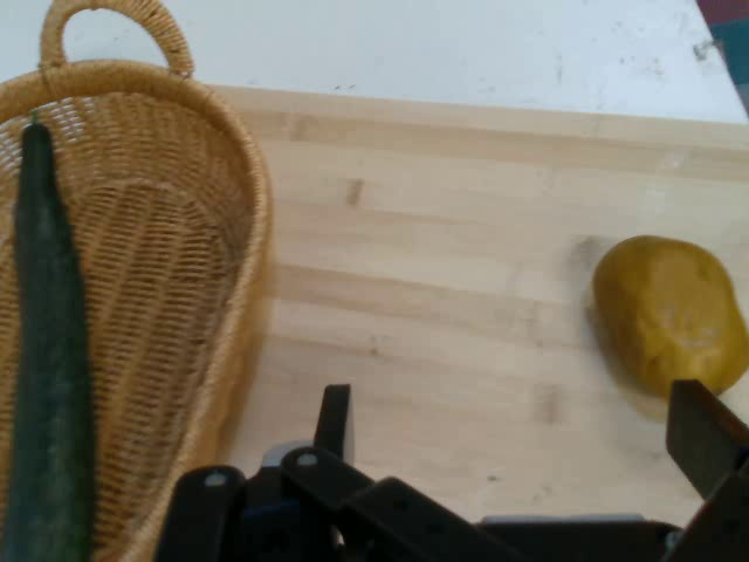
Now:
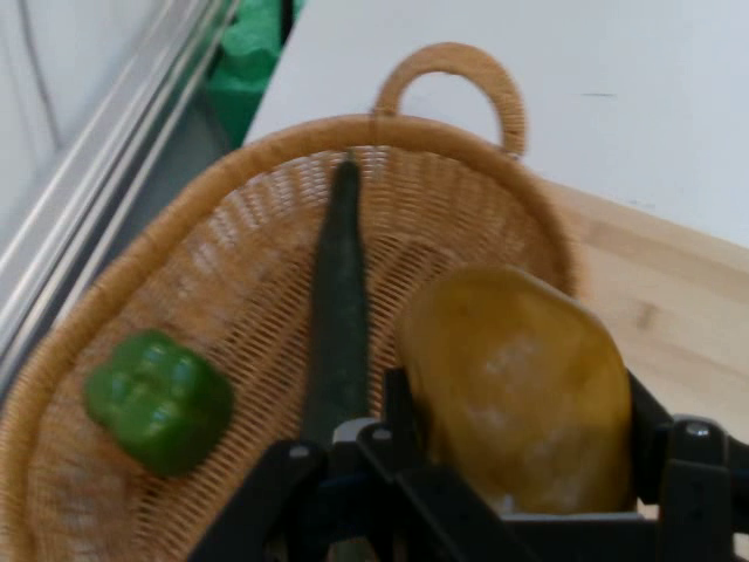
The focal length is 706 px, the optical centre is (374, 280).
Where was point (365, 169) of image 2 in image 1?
[61, 126]
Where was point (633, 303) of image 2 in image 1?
[345, 184]
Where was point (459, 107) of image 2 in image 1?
hidden
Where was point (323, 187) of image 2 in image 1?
[22, 158]
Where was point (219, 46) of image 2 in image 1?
out of view
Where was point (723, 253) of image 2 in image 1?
[413, 115]
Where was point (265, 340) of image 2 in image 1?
[5, 324]
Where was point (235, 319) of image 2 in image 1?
out of view
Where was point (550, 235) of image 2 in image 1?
[234, 143]
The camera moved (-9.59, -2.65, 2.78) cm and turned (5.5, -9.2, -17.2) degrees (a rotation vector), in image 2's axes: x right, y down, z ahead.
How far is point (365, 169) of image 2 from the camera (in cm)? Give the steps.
Same point in image 1: (61, 126)
Lens distortion: small
Corrected for the turn = (61, 126) rotated by (-5.5, 9.2, 17.2) degrees = (237, 138)
Disparity in x = 237 − 365 = -128 px
Pixels from centre = 237 − 374 = -137 px
Depth = (focal length × move right − pixels from centre × move ahead) / disparity = (706 × (-9.59) − (-137) × 2.78) / (-128) = (-6770.54 − (-380.86)) / (-128) = -6389.68 / (-128) = 49.9 cm
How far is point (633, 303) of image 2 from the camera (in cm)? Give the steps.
Same point in image 1: (345, 184)
Lens distortion: small
Corrected for the turn = (345, 184) rotated by (-5.5, 9.2, 17.2) degrees = (477, 264)
Disparity in x = 477 − 633 = -156 px
Pixels from centre = 477 − 374 = 103 px
Depth = (focal length × move right − pixels from centre × move ahead) / disparity = (706 × (-9.59) − 103 × 2.78) / (-156) = (-6770.54 − 286.34) / (-156) = -7056.88 / (-156) = 45.2 cm
